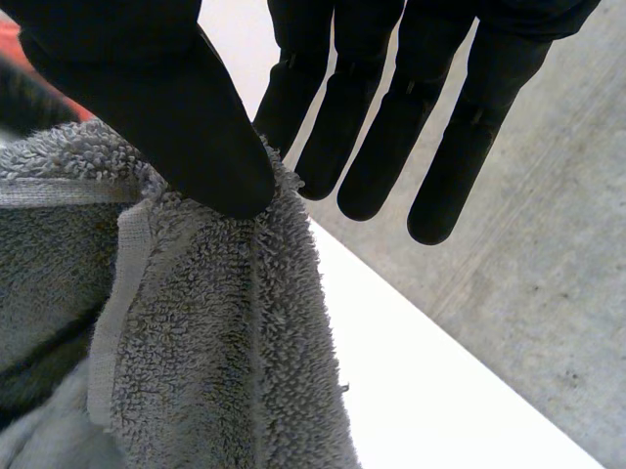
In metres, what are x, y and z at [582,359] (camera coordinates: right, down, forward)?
(0.397, 0.186, 0.554)

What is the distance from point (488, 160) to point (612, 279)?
251 millimetres

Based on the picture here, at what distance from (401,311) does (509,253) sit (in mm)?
197

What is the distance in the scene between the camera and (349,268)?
0.69 meters

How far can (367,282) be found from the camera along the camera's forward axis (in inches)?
26.60

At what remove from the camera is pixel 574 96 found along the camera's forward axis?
57.6 centimetres

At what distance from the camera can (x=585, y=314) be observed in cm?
55.6

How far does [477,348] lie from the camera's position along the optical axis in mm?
642

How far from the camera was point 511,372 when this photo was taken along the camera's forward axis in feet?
2.00

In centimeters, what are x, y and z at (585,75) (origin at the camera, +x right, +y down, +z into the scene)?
(41.1, -23.2, 56.9)

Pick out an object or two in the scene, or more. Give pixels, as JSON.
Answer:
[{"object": "grey terry towel", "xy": [196, 362]}]

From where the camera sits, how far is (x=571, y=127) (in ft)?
1.89

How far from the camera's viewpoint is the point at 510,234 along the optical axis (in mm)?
622

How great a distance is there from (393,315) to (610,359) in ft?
0.99

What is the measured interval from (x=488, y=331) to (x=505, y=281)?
8.8 centimetres
